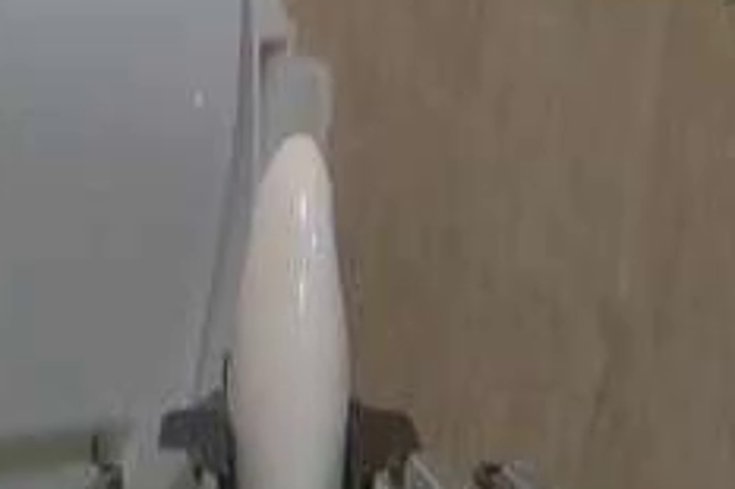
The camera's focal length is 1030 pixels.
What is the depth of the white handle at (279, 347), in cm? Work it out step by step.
Real size ≈ 2.1 cm
Opposite edges: (231, 347), (348, 347)
Size in pixels = 348 - 231 = 117 px
Distance = focal length * real size / size in pixels = 1030 * 2.1 / 117 = 18.5 cm
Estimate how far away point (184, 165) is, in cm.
29.8
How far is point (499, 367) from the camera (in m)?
0.570
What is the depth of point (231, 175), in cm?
31.1
